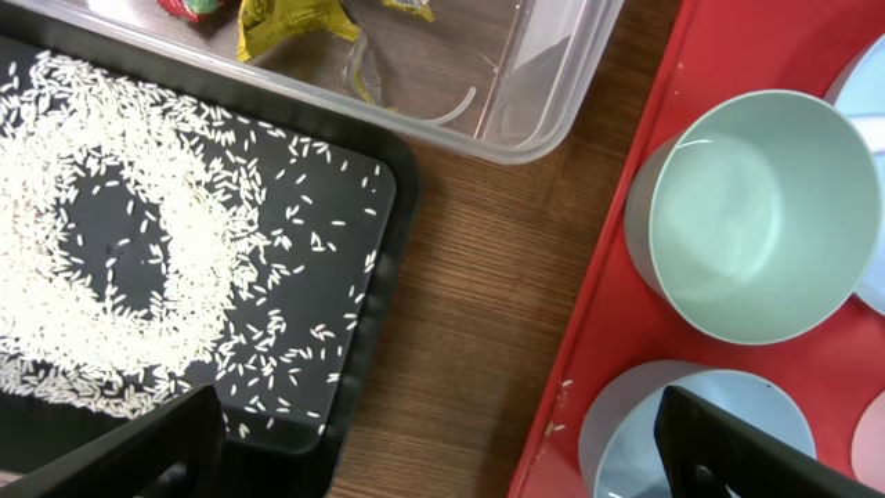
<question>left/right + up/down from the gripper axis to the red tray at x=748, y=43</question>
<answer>6.6 inches to the right and 2.6 inches up</answer>
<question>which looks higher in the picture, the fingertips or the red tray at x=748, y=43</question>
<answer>The red tray at x=748, y=43</answer>
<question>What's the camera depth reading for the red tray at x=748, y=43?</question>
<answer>Approx. 9.6 inches</answer>
